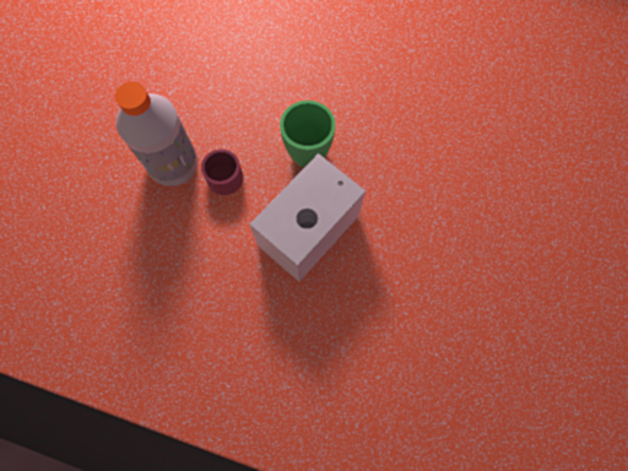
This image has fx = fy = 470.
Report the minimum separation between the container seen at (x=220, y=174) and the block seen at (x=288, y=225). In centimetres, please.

~7 cm

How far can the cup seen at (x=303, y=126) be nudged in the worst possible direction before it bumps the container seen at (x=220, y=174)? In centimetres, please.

~6 cm

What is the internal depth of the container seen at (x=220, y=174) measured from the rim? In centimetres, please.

~3 cm

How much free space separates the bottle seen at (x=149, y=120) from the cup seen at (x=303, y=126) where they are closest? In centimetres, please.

~11 cm

